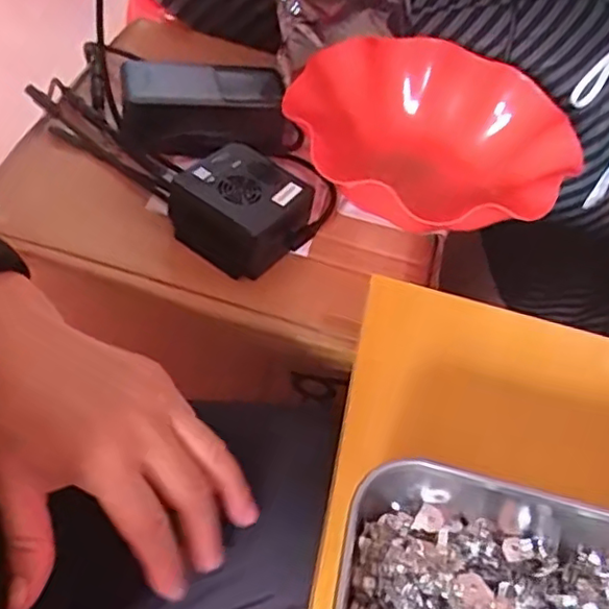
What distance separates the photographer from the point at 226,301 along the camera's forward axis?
0.45 metres

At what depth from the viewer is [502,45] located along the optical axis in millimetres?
614

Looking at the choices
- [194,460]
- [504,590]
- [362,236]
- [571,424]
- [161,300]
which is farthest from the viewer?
[362,236]

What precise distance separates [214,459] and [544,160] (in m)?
0.36

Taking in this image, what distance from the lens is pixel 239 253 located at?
444 millimetres

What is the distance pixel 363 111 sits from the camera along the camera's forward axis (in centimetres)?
59.3

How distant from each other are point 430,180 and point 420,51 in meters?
0.13

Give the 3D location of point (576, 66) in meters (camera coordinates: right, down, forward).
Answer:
(0.257, -0.225, 0.611)

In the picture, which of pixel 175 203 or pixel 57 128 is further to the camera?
pixel 57 128

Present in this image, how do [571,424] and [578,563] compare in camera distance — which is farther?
[571,424]

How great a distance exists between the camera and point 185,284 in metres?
0.45

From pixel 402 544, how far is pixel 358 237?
280mm

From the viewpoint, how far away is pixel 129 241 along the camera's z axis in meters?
0.48

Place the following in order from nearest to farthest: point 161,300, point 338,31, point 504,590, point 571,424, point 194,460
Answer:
point 504,590, point 194,460, point 571,424, point 161,300, point 338,31

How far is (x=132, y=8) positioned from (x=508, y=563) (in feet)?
2.32

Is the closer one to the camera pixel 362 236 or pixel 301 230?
pixel 301 230

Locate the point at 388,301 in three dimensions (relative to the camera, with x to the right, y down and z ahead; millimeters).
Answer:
(53, -2, 410)

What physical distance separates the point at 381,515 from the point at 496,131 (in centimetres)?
39.2

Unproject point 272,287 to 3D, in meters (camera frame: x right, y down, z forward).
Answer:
(-0.023, -0.012, 0.465)

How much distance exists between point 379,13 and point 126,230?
0.30m

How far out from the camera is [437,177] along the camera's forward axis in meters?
0.56

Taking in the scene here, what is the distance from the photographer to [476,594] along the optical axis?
273mm

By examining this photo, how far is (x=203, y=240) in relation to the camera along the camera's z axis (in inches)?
18.22
